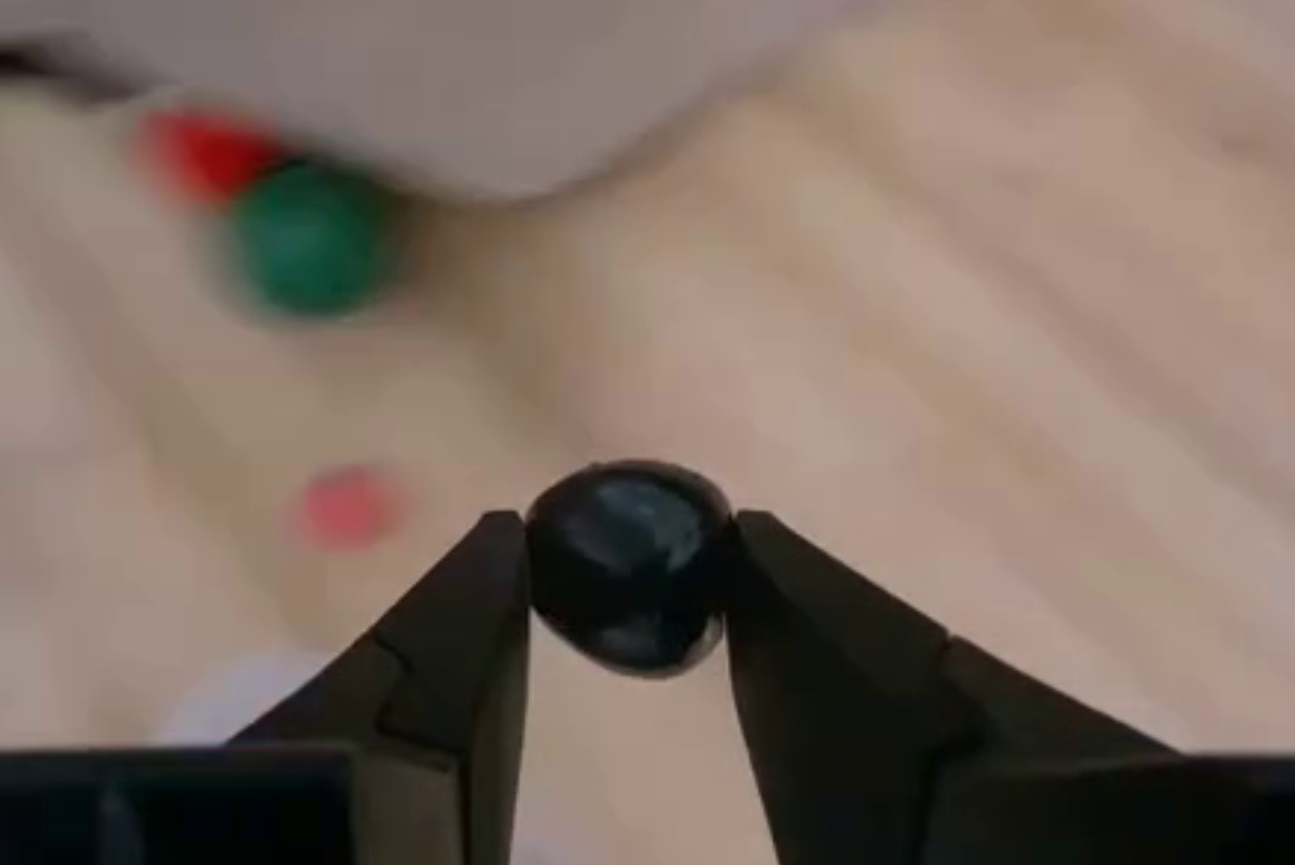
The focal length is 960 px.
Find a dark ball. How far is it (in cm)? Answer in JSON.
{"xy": [629, 562], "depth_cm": 9.9}
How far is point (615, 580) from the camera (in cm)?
10.0
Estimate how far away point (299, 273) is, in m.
0.34
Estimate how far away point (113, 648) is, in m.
0.45
